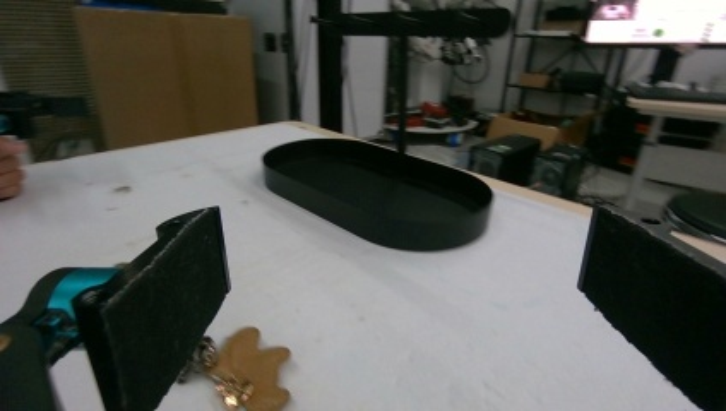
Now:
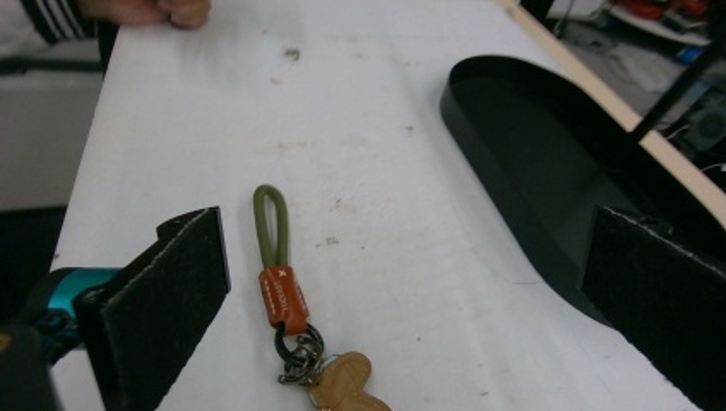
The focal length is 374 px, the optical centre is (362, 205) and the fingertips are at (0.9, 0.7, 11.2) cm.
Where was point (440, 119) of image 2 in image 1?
[268, 190]
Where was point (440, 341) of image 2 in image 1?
[315, 305]
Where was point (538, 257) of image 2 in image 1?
[372, 234]
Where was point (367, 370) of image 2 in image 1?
[256, 334]
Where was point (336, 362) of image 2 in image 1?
[228, 341]
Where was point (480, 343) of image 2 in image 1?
[347, 294]
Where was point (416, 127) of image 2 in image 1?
[250, 200]
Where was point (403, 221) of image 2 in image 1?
[258, 251]
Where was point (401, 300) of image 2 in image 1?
[274, 294]
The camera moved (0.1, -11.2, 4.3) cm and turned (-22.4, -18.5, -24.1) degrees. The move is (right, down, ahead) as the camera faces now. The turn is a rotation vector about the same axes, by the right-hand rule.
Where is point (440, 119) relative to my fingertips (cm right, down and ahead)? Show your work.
Match in image 1: (268, 190)
Lens distortion: small
With the camera's turn undone = (268, 190) rotated by (22.4, 18.5, 24.1) degrees = (434, 23)
Shift in y = 23 − 119 = -96 px
Pixels from centre = 23 − 205 = -182 px
Depth = (focal length × move down − pixels from centre × move ahead) / shift = (374 × (-11.2) − (-182) × 4.3) / (-96) = (-4188.8 − (-782.6)) / (-96) = -3406.2 / (-96) = 35.5 cm
Right of the camera = (x − centre x) × depth / focal length = (440 − 362) × 35.5 / 374 = 7.4 cm
Down from the camera = (y − centre y) × depth / focal length = (119 − 205) × 35.5 / 374 = -8.2 cm
From the fingertips = (right, down, depth) − fingertips = (7.4, -8.2, 35.5) − (0.9, 0.7, 11.2) = (6.5, -8.9, 24.3) cm
Would the fingertips close on that exact spot? no
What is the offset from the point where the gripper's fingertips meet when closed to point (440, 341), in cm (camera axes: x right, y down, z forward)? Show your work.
Match in image 1: (315, 305)
Lens distortion: small
With the camera's turn undone = (315, 305) rotated by (22.4, 18.5, 24.1) degrees = (429, 157)
Shift in y = 157 − 341 = -184 px
Pixels from centre = 157 − 205 = -48 px
Depth = (focal length × move down − pixels from centre × move ahead) / shift = (374 × (-11.2) − (-48) × 4.3) / (-184) = (-4188.8 − (-206.4)) / (-184) = -3982.4 / (-184) = 21.6 cm
Right of the camera = (x − centre x) × depth / focal length = (440 − 362) × 21.6 / 374 = 4.5 cm
Down from the camera = (y − centre y) × depth / focal length = (341 − 205) × 21.6 / 374 = 7.9 cm
From the fingertips = (right, down, depth) − fingertips = (4.5, 7.9, 21.6) − (0.9, 0.7, 11.2) = (3.6, 7.2, 10.4) cm
Would the fingertips close on that exact spot? no
